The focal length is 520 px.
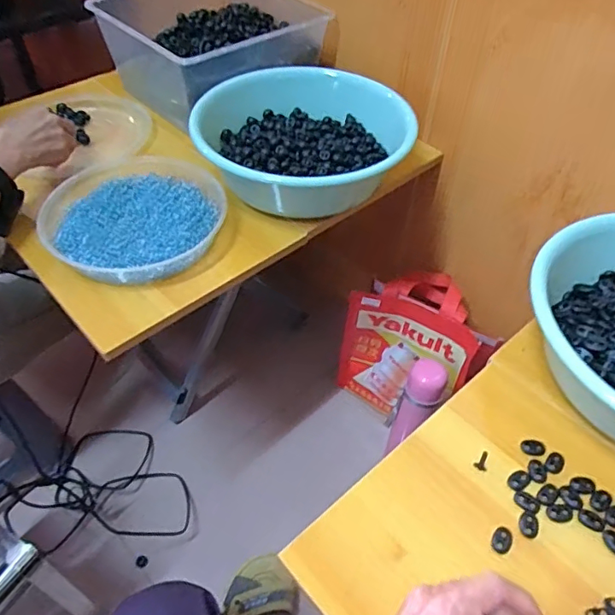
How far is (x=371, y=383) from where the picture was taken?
1.003m

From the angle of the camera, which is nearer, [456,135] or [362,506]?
[362,506]

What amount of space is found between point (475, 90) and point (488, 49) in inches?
2.18

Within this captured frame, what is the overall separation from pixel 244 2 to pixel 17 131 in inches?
17.70

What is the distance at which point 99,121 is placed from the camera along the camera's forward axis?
0.783 metres

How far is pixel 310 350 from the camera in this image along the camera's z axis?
1102mm

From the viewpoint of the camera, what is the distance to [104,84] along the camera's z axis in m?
0.835

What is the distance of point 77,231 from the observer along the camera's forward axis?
0.631 m

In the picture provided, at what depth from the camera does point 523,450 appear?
0.485 meters

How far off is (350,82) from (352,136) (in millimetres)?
82

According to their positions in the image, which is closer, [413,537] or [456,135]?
[413,537]

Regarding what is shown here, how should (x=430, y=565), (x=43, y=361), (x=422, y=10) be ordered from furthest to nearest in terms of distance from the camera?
(x=43, y=361) → (x=422, y=10) → (x=430, y=565)

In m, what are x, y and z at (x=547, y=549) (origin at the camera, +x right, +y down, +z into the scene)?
(0.197, 0.199, 0.430)

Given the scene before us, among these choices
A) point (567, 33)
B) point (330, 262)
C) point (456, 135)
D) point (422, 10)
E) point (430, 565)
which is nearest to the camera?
point (430, 565)

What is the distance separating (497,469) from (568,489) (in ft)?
0.199

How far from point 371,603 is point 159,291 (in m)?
0.390

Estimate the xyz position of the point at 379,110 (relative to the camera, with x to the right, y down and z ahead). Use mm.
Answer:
(100, -272, 725)

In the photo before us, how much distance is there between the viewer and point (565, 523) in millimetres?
444

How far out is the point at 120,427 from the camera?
0.982 meters

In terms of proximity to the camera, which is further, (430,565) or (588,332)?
(588,332)

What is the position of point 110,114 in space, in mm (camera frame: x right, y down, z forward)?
(-297, -292, 791)

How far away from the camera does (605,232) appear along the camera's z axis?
1.845 ft

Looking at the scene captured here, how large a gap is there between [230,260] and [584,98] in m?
0.464
